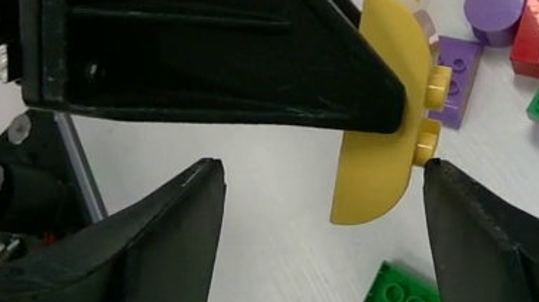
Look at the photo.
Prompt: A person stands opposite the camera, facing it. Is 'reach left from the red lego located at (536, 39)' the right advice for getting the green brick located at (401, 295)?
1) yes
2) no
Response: 2)

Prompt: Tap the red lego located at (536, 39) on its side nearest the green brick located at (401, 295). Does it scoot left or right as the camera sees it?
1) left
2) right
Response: 2)

